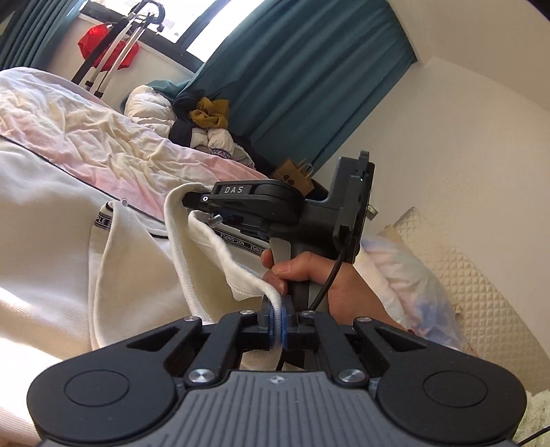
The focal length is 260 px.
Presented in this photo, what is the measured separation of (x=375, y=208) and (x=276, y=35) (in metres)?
1.511

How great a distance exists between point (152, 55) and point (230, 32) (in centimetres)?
51.1

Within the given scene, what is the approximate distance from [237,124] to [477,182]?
1.838 meters

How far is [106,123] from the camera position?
1.339 feet

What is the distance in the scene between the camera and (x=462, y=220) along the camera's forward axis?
1.443 meters

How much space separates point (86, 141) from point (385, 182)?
79.37 inches

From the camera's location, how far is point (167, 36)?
1.201 meters

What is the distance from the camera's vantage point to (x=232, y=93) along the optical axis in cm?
152.6

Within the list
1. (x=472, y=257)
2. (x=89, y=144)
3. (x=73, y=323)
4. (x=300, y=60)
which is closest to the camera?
(x=73, y=323)

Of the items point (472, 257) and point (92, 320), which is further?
point (472, 257)

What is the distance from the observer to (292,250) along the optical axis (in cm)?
23.0

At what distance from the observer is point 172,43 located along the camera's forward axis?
122.9 cm

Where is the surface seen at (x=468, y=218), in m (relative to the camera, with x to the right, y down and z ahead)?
(1.336, -0.140, 1.421)

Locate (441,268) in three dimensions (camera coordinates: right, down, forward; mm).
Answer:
(1059, 193, 1399)

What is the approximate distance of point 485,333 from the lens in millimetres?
1116

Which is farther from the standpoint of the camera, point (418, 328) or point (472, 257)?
point (472, 257)

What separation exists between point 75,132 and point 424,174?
2.068 metres

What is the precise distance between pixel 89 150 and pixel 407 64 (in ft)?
9.231

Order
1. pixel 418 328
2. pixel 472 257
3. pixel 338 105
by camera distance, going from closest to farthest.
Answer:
pixel 418 328
pixel 472 257
pixel 338 105

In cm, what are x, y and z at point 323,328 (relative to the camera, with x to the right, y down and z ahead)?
(1.7, 3.3, 8.9)

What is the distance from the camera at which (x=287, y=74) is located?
1611 mm

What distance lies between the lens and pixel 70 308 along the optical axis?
0.475 ft

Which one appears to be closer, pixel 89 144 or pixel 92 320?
pixel 92 320
